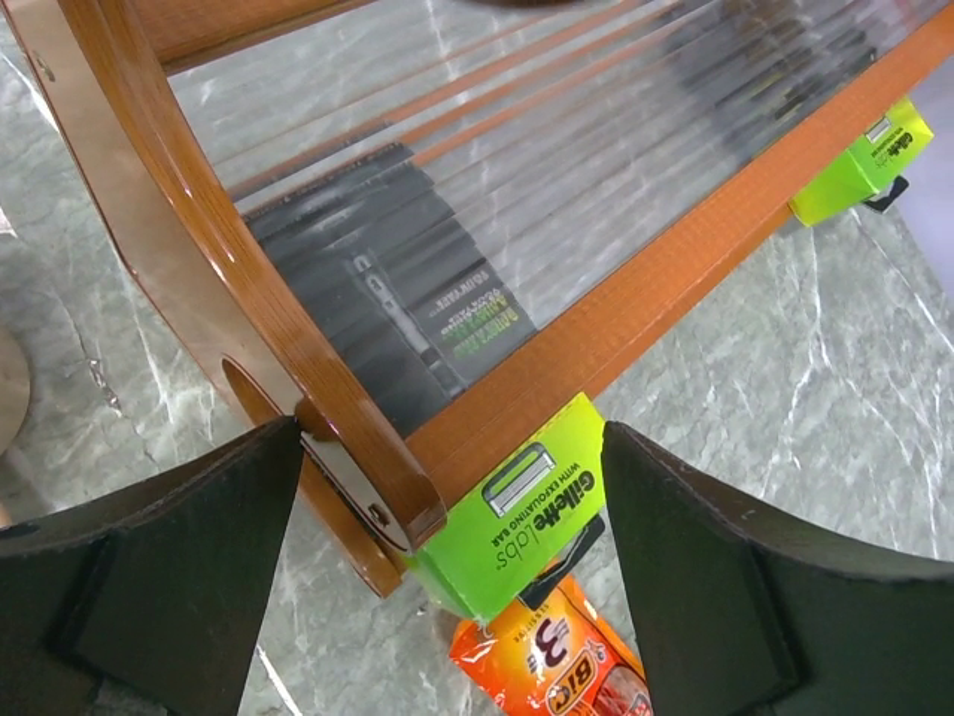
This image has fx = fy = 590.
**Getting the packet @ [555, 660] to the lime-green pack @ [875, 160] means moving it which way on screen, right or left?**
right

**Relative to the photo, should the lime-green pack @ [875, 160] be pushed down or up so it arrives at the packet @ [555, 660]?**
down

**Would a 470 mm advance along the gripper axis move the fingertips beyond the level of the lime-green pack @ [875, 160]? (yes/no)**
yes

